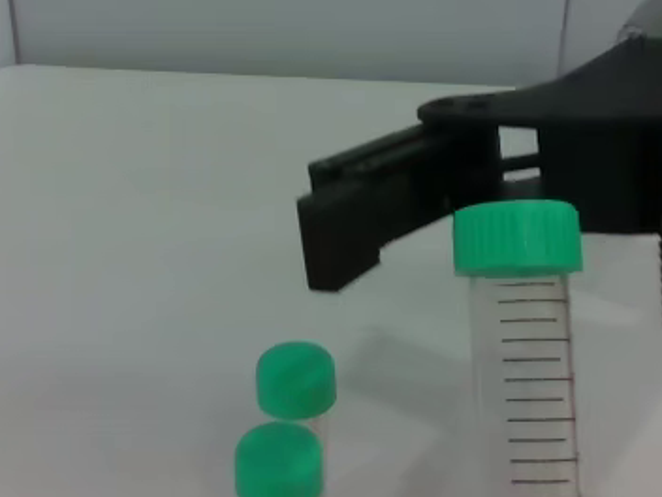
Along the viewing direction, how far away is the tube at (523, 428)?
A: 19.1 centimetres B: 13.6 centimetres
A
Going by depth from the camera, is point (559, 422) the nearer one relative to point (14, 349)?
A: No B: Yes
B
Who's farther from the camera here, point (211, 76) or point (42, 411)?
A: point (42, 411) B: point (211, 76)
B
Point (166, 224): less than 120 centimetres from camera?
A: Yes B: No
A
Which one is closer to the lens, point (91, 300) or point (183, 48), in this image?
A: point (183, 48) B: point (91, 300)
B
Calculate the distance from the tube at (523, 428) to point (42, 411).
A: 97.0 centimetres B: 30.5 centimetres C: 173.2 centimetres D: 54.4 centimetres
B
How far off is point (166, 224) from point (559, 422)?
A: 86.8 centimetres B: 41.9 centimetres
B
